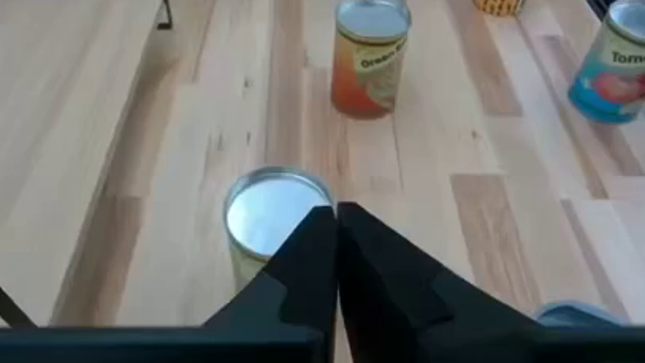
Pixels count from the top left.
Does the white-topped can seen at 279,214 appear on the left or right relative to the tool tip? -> left
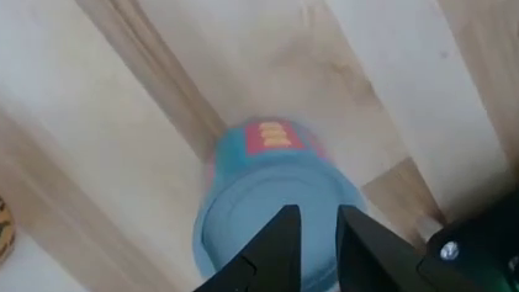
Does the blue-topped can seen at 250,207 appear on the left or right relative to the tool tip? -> left
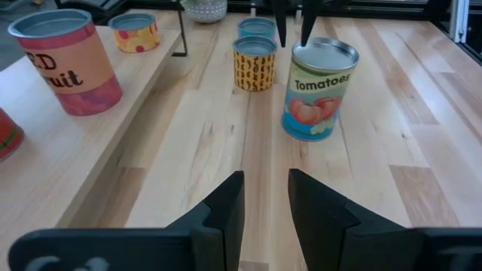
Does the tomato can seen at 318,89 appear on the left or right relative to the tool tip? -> right
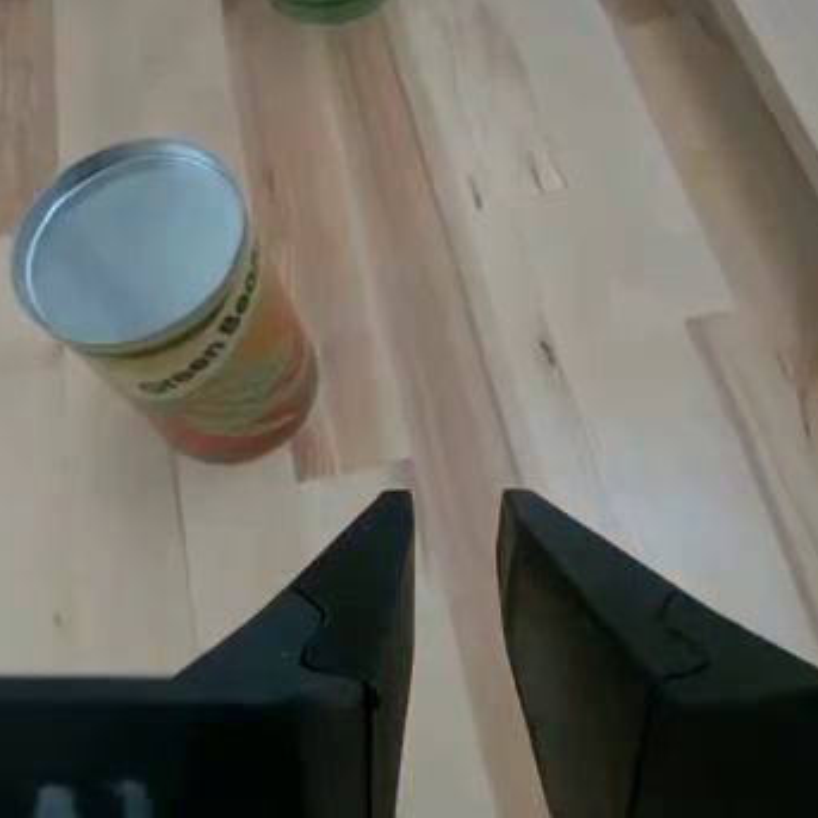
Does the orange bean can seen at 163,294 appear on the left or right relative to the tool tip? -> left
